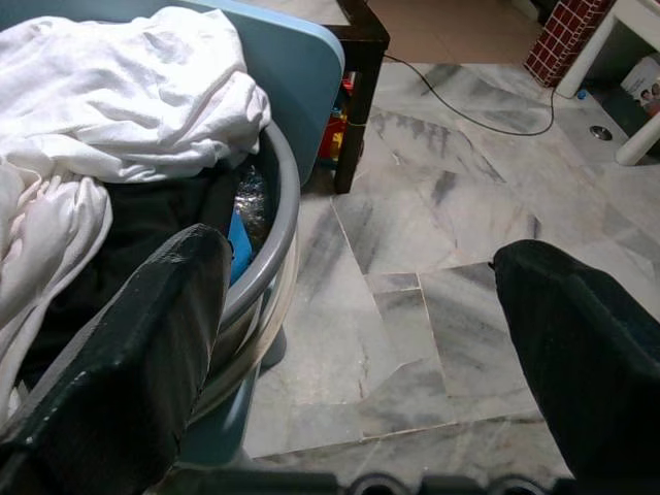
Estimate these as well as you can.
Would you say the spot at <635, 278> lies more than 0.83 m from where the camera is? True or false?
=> true
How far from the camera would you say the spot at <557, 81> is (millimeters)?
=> The distance between the lens and the spot at <557, 81> is 1657 mm.
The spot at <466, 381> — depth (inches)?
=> Looking through the camera, the spot at <466, 381> is about 35.0 in away.
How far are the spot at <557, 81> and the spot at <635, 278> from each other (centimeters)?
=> Taking depth into account, the spot at <557, 81> and the spot at <635, 278> are 92.5 cm apart.
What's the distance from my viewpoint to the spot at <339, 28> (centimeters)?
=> The depth of the spot at <339, 28> is 83.4 cm.
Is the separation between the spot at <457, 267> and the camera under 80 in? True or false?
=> true
